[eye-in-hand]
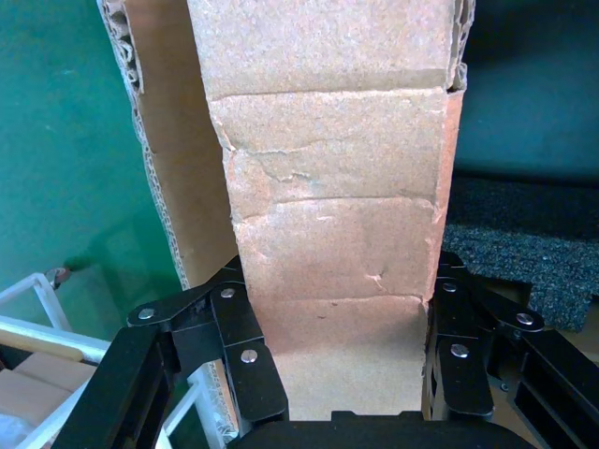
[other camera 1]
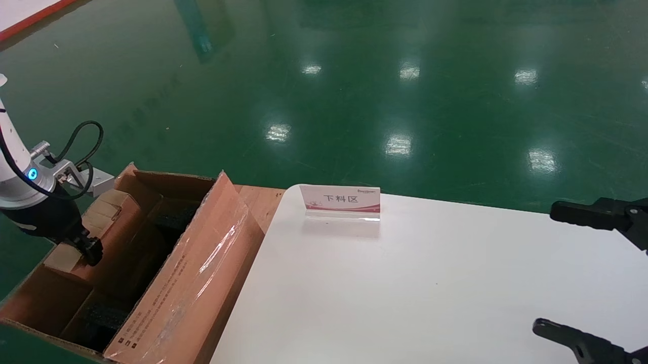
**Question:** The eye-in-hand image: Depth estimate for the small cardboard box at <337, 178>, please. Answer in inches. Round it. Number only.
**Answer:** 4

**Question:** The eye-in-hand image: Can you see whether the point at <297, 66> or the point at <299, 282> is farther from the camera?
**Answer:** point at <299, 282>

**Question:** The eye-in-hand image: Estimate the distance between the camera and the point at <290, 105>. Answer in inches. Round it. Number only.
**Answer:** 4

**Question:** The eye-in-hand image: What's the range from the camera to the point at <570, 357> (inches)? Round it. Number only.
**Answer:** 4

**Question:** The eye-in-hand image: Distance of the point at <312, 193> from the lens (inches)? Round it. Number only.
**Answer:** 4

